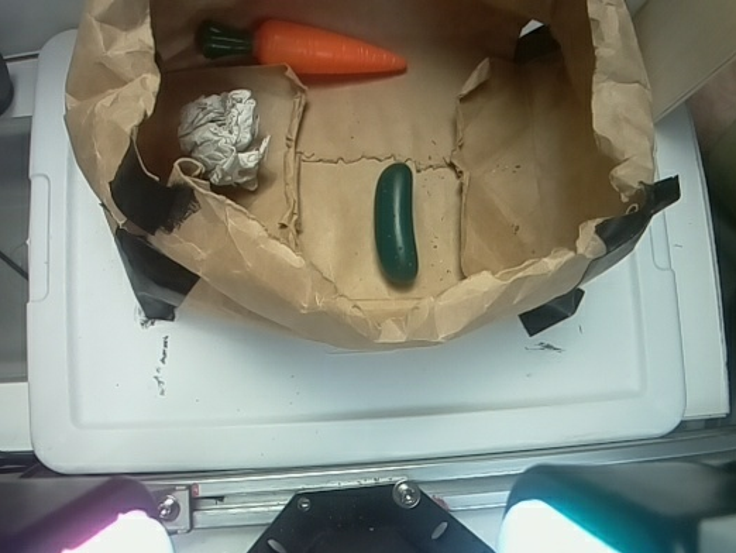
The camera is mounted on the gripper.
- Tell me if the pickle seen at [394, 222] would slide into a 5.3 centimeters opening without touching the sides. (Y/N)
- Y
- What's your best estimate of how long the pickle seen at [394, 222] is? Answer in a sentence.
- I'd say 7.2 centimeters.
